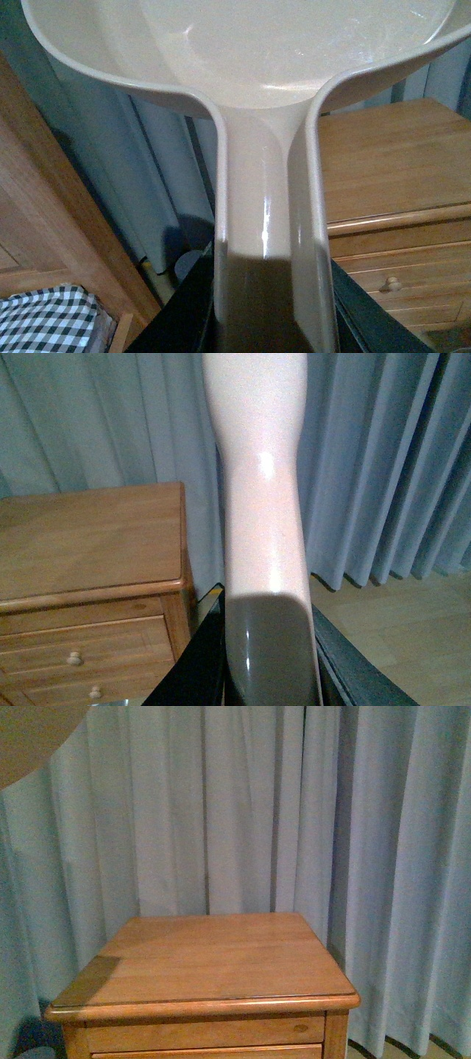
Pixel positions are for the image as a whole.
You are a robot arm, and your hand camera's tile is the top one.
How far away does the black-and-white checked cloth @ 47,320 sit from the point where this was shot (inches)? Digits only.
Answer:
18.2
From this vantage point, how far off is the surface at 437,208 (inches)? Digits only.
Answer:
17.7
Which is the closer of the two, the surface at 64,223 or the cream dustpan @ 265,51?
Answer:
cream dustpan @ 265,51
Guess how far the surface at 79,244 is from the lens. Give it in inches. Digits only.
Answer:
17.4
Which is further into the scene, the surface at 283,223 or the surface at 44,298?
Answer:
surface at 44,298
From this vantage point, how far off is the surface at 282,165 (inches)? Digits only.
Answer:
3.9
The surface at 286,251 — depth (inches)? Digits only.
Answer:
3.4
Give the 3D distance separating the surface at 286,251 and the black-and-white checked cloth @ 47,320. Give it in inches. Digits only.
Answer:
20.8
